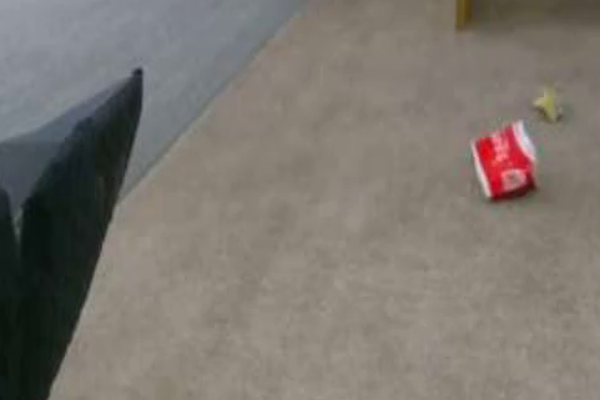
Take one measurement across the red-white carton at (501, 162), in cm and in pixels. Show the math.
True size ≈ 10.3 cm
Opposite edges: (476, 169), (536, 153)
Size in the image = √((536 − 476)² + (169 − 153)²) = 62 px
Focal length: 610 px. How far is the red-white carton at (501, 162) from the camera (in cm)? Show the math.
Distance = focal length × true size / size in the image = 610 × 10.3 / 62 = 101.3 cm
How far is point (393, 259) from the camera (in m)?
0.900
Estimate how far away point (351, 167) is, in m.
1.137
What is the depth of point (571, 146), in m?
1.157
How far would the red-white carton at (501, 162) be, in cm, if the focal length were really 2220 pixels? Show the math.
Distance = focal length × true size / size in the image = 2220 × 10.3 / 62 = 368.8 cm
